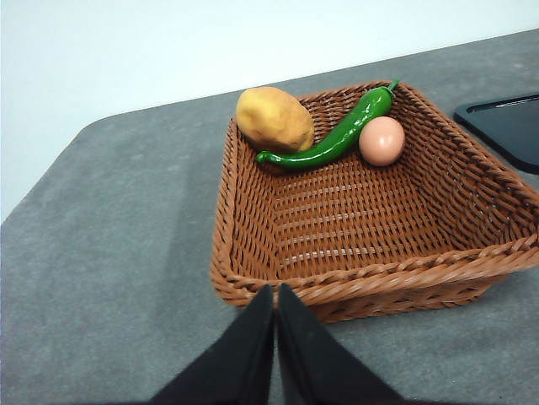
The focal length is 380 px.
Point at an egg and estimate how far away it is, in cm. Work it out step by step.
Pixel: (381, 140)
Endpoints: (381, 116), (381, 166)
Apparent size = 166 − 116 = 50 px
True size ≈ 5.0 cm
Depth = focal length × true size / apparent size = 380 × 5.0 / 50 = 38.0 cm
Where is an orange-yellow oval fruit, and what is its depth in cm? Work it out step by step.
Pixel: (274, 118)
Endpoints: (236, 119), (312, 119)
Apparent size = 312 − 236 = 76 px
True size ≈ 7.8 cm
Depth = focal length × true size / apparent size = 380 × 7.8 / 76 = 39.0 cm
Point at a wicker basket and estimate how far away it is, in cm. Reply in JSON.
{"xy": [253, 254], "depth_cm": 27.0}
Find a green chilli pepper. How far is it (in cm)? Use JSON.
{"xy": [337, 136], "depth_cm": 39.0}
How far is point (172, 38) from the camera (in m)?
0.650
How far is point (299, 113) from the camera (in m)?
0.375
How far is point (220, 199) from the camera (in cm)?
28.1
